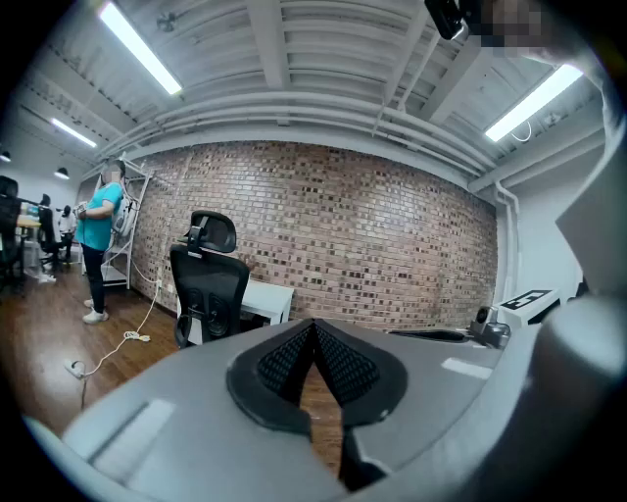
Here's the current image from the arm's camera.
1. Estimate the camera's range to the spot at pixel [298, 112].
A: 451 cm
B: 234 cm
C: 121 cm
C
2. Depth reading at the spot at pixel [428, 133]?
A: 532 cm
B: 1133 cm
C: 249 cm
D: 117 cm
D
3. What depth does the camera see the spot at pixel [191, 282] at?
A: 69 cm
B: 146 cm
A
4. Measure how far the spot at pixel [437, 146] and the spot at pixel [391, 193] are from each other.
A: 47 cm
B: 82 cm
B
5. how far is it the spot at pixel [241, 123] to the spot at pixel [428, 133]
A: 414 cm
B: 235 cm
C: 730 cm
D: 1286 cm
B
